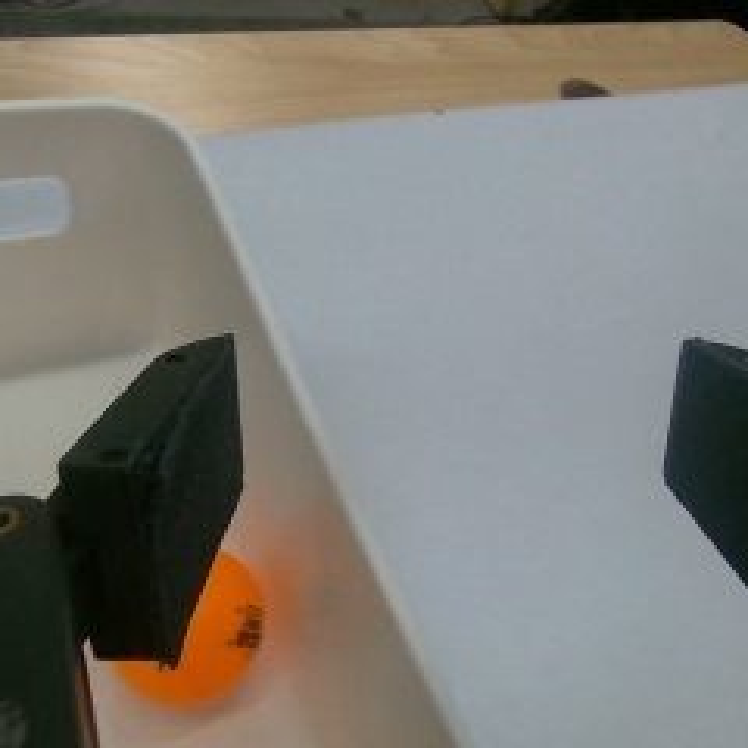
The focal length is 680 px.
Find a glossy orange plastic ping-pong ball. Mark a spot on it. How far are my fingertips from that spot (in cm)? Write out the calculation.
Where the fingertips would meet: at (446, 386), depth ≈ 11.2 cm
Glossy orange plastic ping-pong ball: at (222, 637), depth ≈ 18.2 cm
Forward = object depth − fingertip depth = 18.2 − 11.2 = 7.0 cm
Right of the fingertips ≈ -5.4 cm
Down from the fingertips ≈ 6.9 cm
Total distance = √(forward² + right² + down²) = √(7.0² + (-5.4)² + 6.9²) = 11.2 cm
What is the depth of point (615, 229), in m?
0.362
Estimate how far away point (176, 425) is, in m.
0.076
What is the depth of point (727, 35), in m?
0.579
